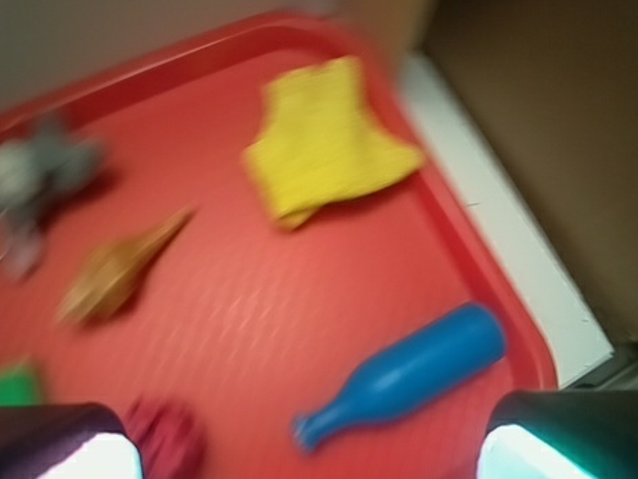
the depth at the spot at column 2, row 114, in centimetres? 26.9 cm
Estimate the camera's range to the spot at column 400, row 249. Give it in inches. 10.4 in
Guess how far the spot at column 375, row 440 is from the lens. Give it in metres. 0.229 m
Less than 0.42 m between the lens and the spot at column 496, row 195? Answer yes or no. Yes
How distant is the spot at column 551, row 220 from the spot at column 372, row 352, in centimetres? 13.1 cm
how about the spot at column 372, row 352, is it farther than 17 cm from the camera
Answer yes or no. Yes
